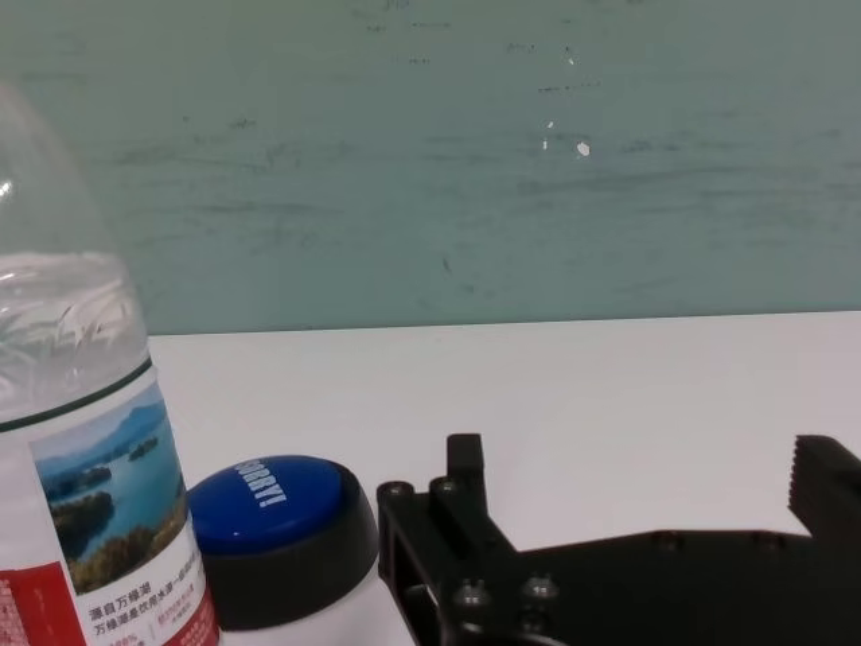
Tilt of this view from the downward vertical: 72 deg
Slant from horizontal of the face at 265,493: 9 deg
